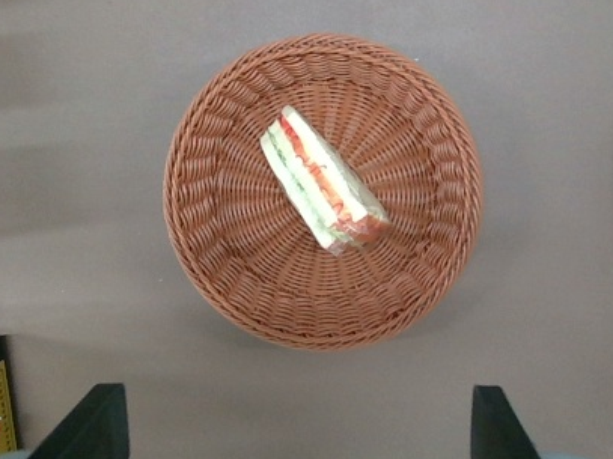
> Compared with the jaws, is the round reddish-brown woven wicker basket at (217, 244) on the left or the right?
left
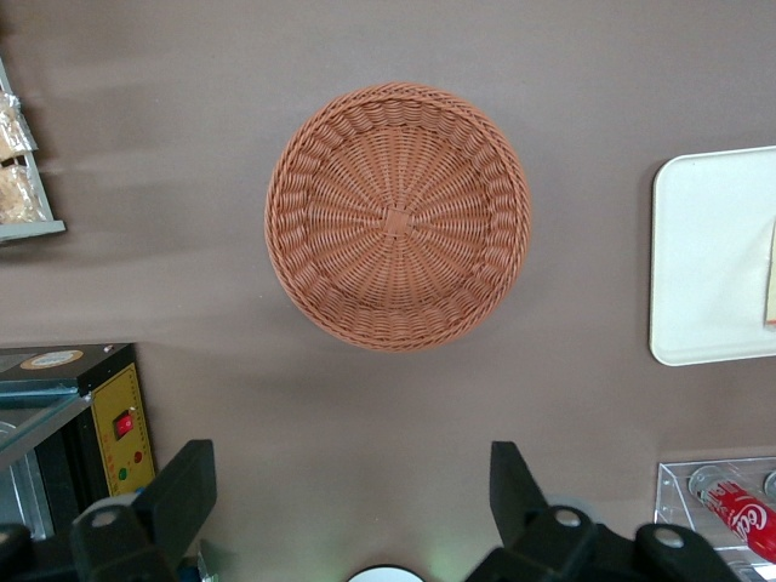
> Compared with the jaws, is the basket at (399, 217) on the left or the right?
right
